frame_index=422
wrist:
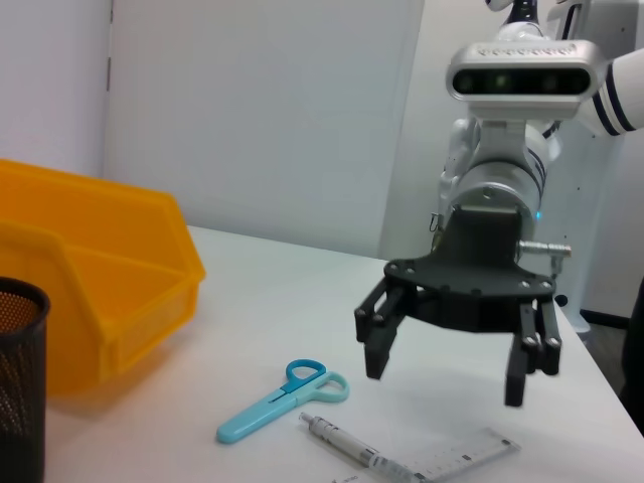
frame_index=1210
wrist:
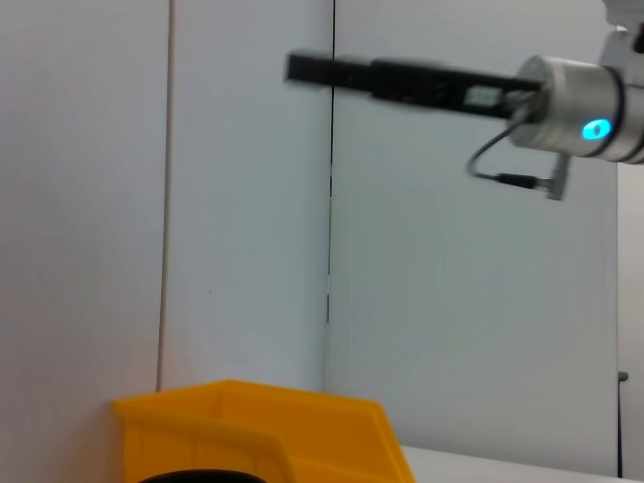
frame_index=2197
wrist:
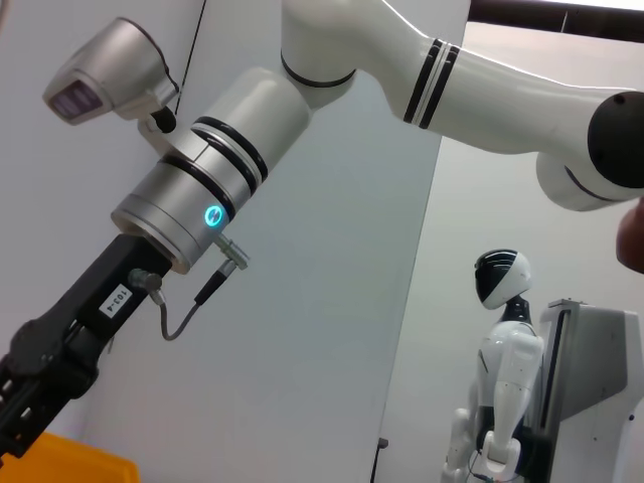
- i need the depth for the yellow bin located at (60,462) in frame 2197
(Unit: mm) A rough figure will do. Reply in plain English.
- It's roughly 502 millimetres from the lens.
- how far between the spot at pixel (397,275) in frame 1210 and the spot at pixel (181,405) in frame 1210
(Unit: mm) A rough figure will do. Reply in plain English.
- It comes to 422 millimetres.
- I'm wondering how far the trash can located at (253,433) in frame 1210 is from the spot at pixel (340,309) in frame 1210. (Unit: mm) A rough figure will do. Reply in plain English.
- I'd say 512 millimetres.
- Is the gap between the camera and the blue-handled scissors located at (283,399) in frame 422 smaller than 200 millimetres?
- no
